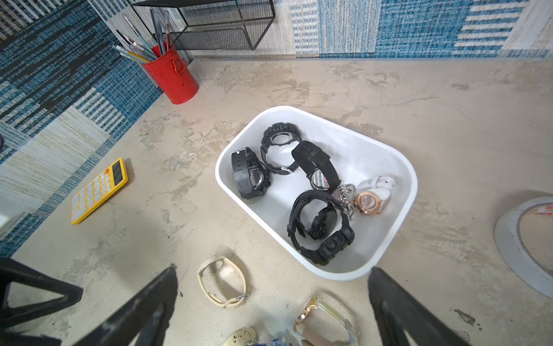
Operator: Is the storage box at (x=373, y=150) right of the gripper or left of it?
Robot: right
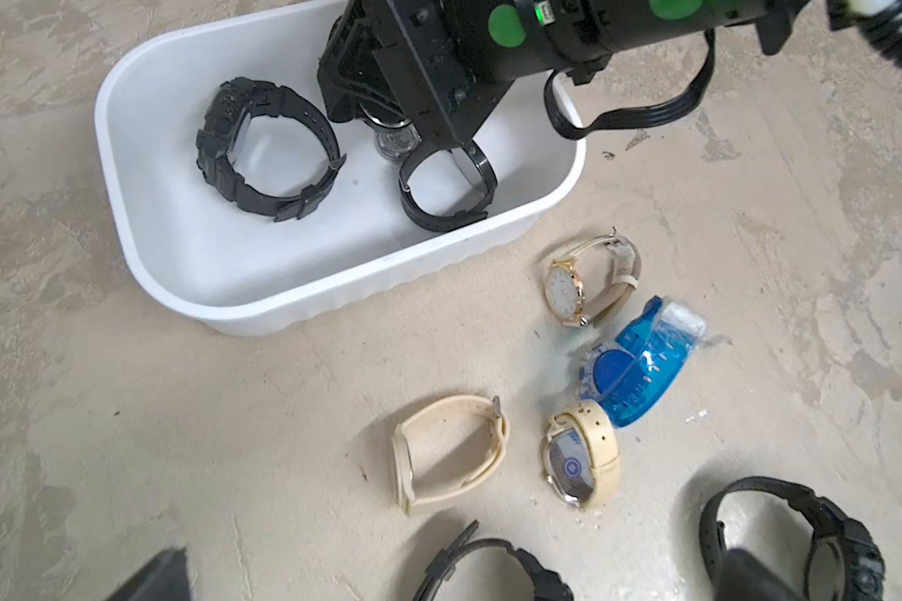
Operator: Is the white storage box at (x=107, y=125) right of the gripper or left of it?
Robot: left
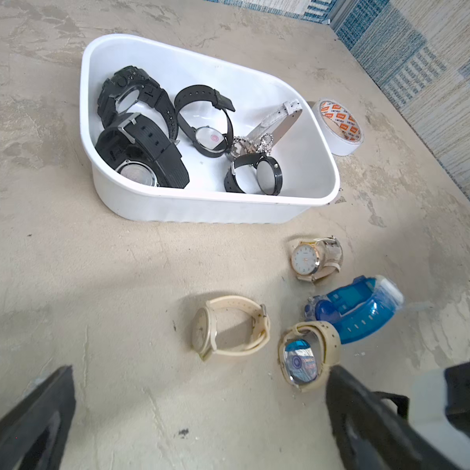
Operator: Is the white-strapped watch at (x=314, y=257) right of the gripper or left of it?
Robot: right
